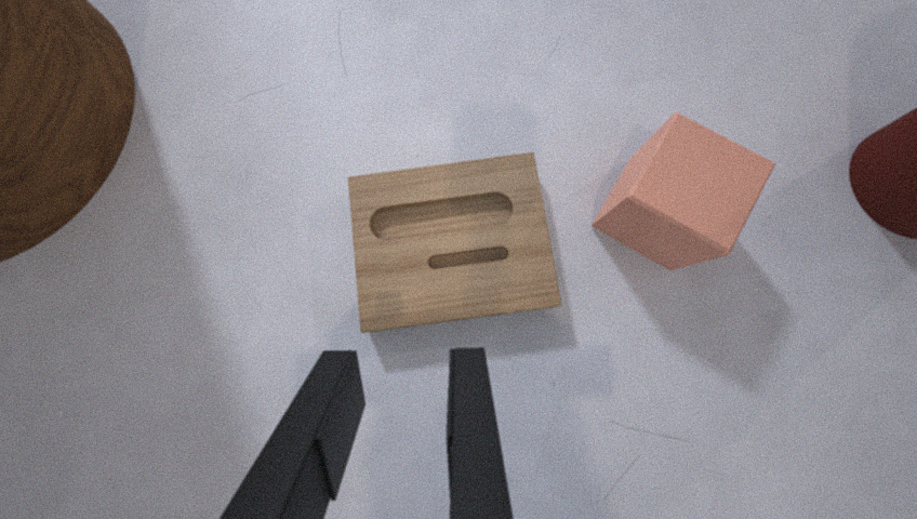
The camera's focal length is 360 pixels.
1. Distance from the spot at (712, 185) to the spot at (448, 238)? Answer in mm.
100
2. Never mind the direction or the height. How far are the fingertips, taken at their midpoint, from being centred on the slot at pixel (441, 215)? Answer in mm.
62
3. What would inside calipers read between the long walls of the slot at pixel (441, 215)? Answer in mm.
15
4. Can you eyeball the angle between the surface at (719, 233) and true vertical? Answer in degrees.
90
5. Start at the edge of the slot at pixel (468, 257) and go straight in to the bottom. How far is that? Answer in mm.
5
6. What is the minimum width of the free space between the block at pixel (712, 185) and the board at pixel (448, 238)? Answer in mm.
23
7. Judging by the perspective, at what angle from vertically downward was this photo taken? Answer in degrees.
10
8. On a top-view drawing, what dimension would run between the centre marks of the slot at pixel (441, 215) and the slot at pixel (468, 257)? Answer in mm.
22
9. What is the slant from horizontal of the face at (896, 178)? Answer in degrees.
84
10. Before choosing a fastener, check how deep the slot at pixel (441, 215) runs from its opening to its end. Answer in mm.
5
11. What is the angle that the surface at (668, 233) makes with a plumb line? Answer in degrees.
0
